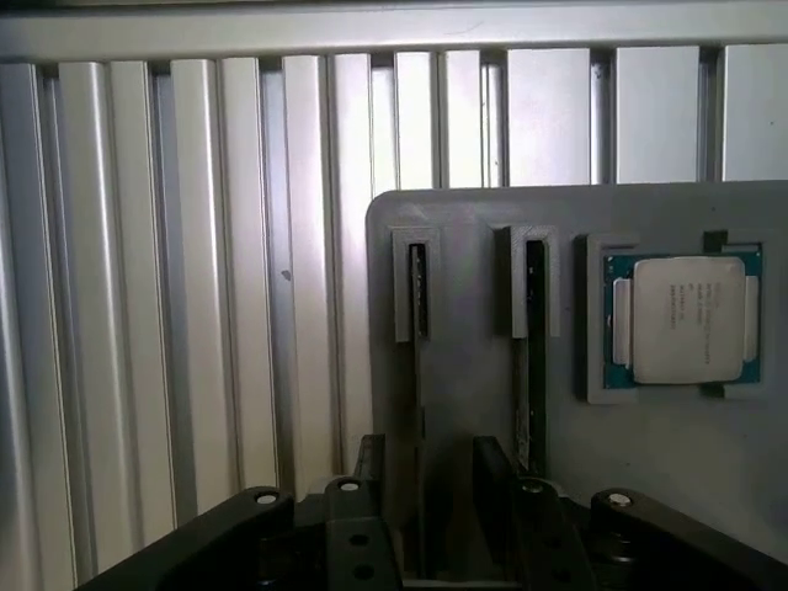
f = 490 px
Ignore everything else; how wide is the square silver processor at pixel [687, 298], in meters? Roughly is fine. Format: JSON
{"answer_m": 0.04}
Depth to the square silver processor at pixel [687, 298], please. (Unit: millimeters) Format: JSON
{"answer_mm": 159}
